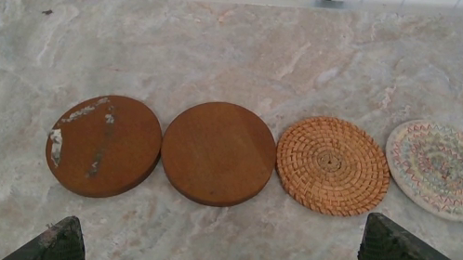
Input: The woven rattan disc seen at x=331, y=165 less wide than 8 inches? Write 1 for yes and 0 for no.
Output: 1
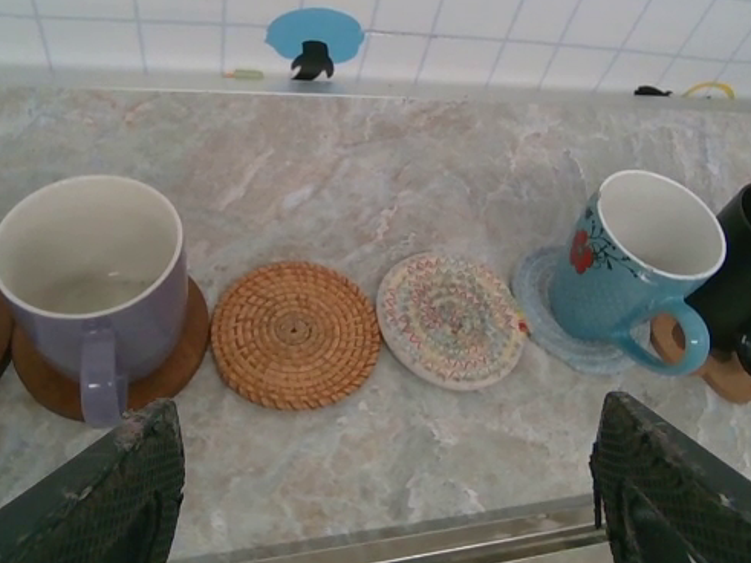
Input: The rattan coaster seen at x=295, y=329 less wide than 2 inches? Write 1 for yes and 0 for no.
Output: 0
